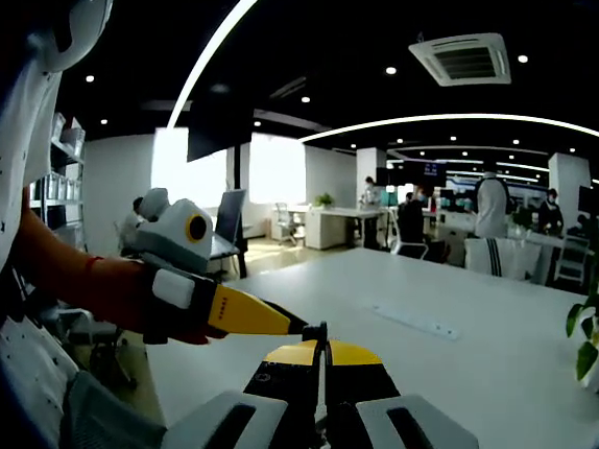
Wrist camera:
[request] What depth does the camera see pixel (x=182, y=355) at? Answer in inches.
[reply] It's about 14.7 in away.
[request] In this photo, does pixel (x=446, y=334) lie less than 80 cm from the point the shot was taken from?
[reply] yes
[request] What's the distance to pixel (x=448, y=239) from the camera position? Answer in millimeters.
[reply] Estimated at 2350 mm.
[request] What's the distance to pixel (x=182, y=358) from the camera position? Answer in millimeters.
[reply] 363 mm or so.
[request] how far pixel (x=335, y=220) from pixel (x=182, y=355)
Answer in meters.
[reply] 4.175 m
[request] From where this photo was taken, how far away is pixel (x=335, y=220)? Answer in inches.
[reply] 173.8 in.
